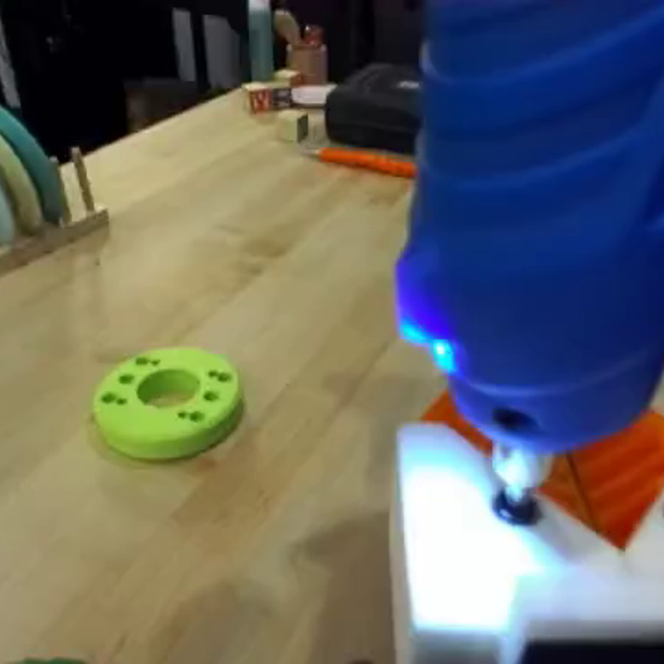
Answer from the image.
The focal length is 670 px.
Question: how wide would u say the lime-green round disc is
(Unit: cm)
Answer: 8.4

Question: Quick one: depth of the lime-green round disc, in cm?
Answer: 42.6

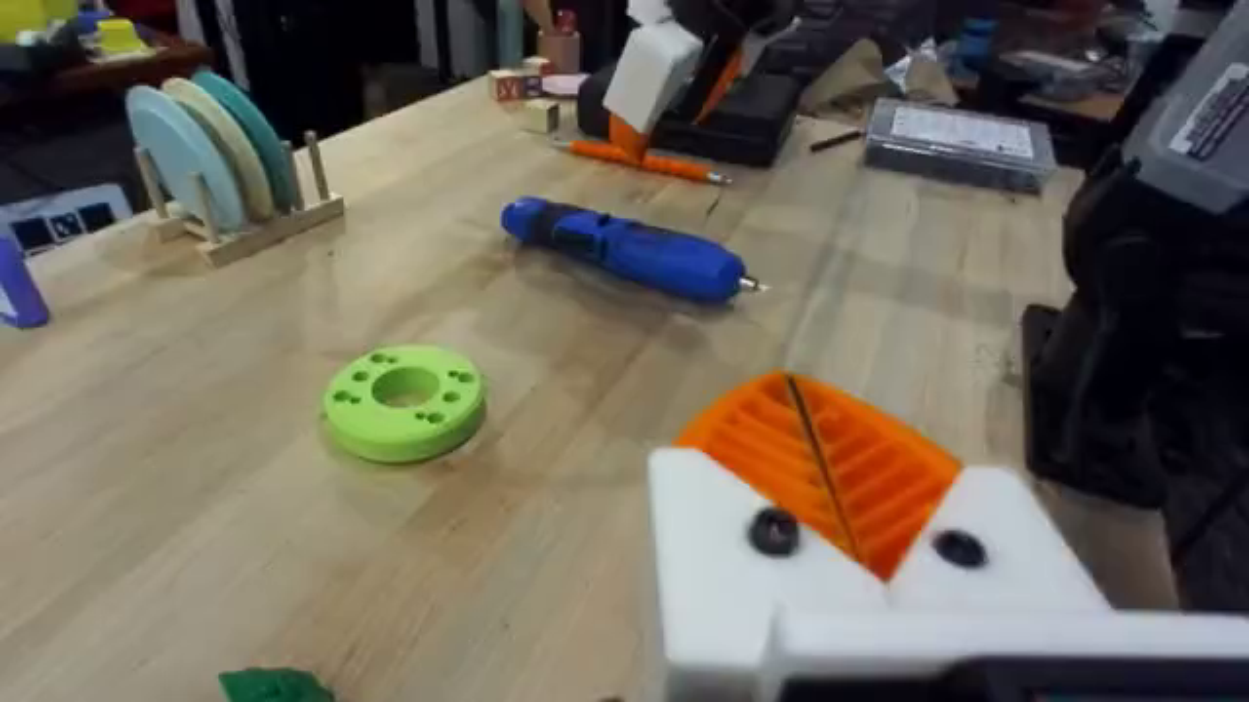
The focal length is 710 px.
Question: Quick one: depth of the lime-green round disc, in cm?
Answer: 42.5

